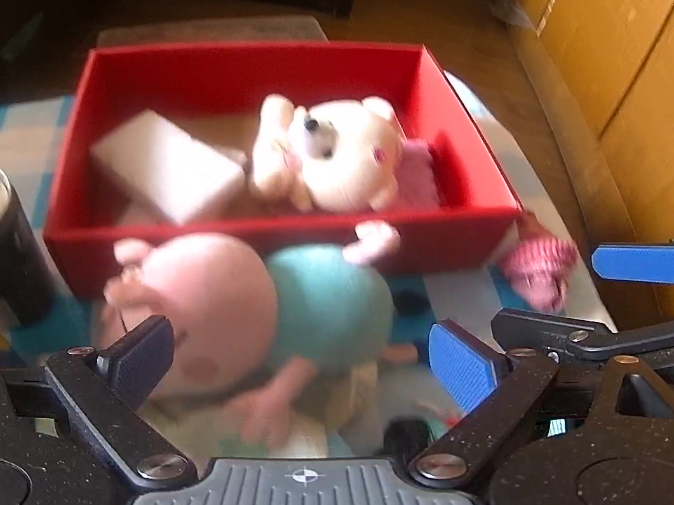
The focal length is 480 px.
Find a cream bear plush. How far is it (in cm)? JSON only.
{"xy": [331, 156], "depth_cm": 31.3}
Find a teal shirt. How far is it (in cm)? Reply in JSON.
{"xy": [335, 308], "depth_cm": 22.5}
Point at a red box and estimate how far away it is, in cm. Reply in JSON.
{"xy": [190, 79], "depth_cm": 36.6}
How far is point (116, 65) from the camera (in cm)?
34.4
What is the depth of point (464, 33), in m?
1.145
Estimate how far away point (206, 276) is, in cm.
20.2
